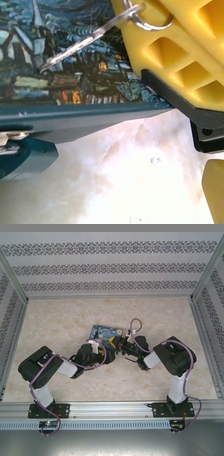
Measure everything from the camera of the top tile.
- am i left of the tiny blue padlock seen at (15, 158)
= No.
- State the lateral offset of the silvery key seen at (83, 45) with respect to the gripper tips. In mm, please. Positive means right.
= -3
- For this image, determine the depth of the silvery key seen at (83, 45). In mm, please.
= 65
